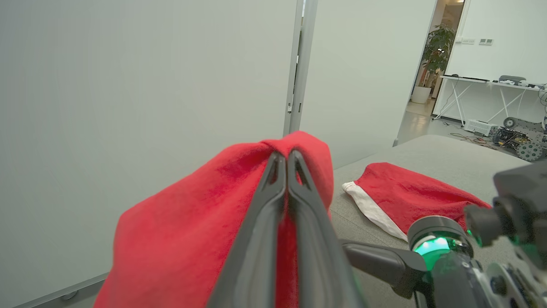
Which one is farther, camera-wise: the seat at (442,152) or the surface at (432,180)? The seat at (442,152)
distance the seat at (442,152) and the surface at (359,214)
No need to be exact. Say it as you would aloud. Five hundred ninety-nine millimetres
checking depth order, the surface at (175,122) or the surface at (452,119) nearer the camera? The surface at (175,122)
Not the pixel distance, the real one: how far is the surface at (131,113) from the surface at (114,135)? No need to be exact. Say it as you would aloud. Fifty-eight millimetres
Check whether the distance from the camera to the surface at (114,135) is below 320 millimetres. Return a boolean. False
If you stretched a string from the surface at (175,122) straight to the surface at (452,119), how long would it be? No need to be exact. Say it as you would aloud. Four thousand three hundred forty-four millimetres
